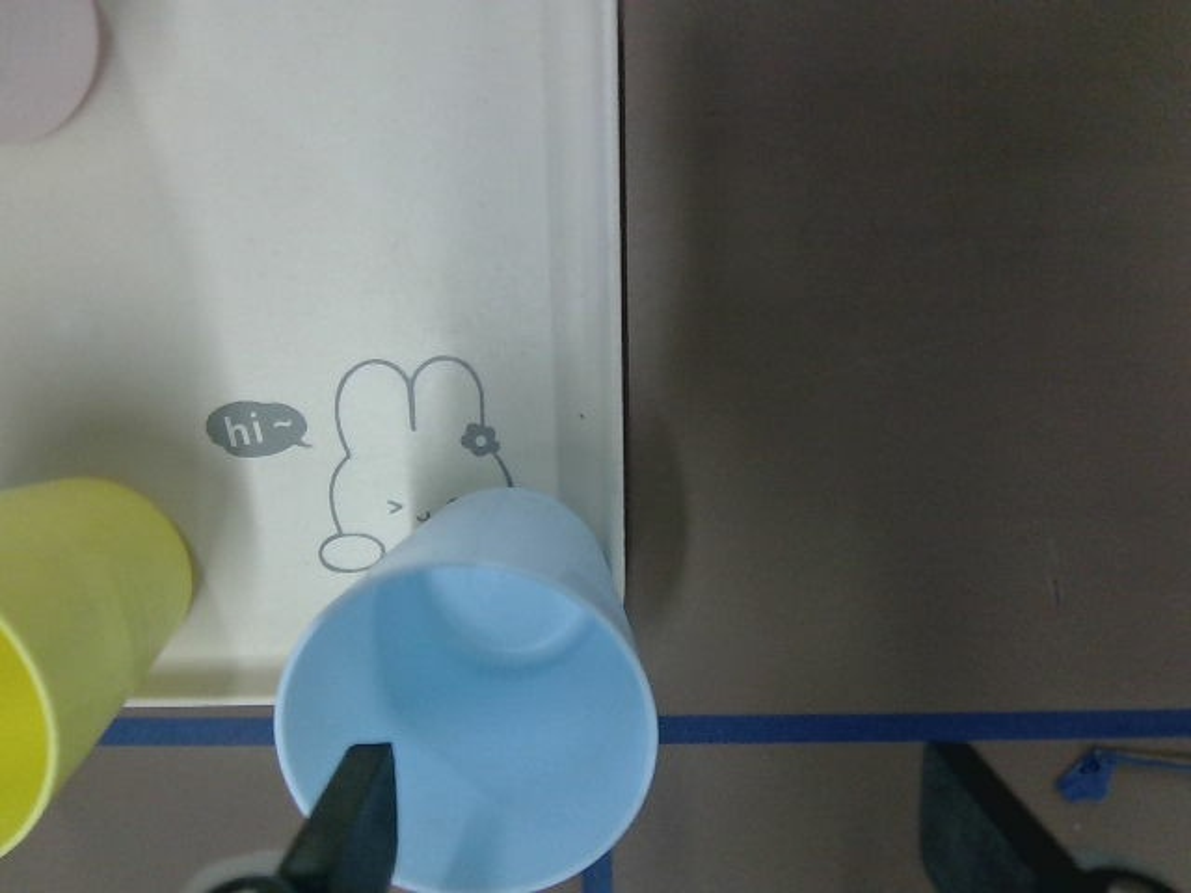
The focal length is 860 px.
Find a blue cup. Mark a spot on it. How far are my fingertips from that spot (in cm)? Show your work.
Where the fingertips would meet: pixel (667, 759), depth ≈ 16.0 cm
Blue cup: pixel (473, 717), depth ≈ 23.3 cm
Forward = object depth − fingertip depth = 23.3 − 16.0 = 7.3 cm
Right of the fingertips ≈ -4.7 cm
Down from the fingertips ≈ 1.5 cm
Total distance = √(forward² + right² + down²) = √(7.3² + (-4.7)² + 1.5²) = 8.8 cm
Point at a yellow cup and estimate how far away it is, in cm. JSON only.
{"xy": [77, 635], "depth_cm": 18.6}
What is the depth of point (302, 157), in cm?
22.5
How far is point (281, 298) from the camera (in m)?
0.234
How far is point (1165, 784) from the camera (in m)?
0.274
